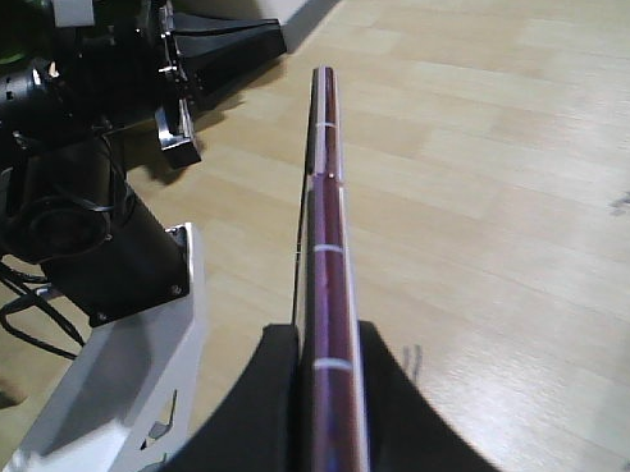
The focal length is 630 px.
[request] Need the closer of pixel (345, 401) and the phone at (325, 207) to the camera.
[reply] pixel (345, 401)
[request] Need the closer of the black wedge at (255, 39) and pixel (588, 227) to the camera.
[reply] the black wedge at (255, 39)
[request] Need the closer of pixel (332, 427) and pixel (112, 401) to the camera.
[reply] pixel (332, 427)
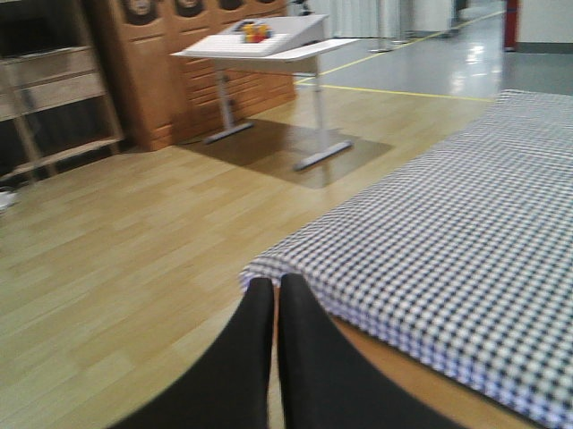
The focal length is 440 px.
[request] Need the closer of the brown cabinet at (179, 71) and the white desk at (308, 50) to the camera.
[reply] the white desk
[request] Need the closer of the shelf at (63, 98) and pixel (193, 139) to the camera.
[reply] the shelf at (63, 98)
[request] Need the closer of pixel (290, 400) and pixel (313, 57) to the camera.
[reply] pixel (290, 400)
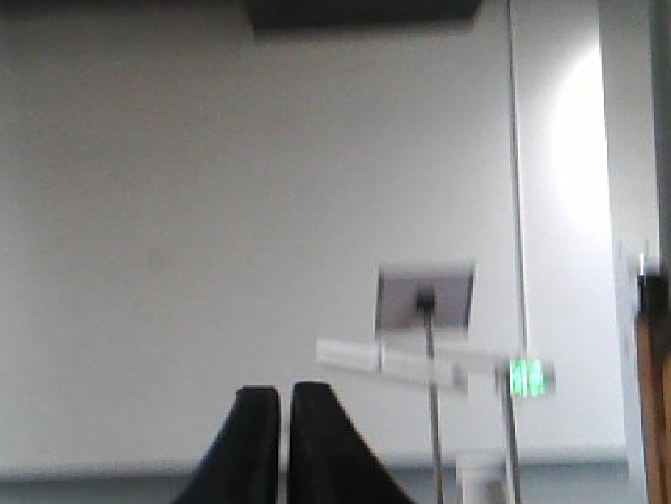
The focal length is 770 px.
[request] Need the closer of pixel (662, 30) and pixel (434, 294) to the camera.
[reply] pixel (662, 30)
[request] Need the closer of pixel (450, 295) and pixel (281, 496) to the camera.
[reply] pixel (281, 496)
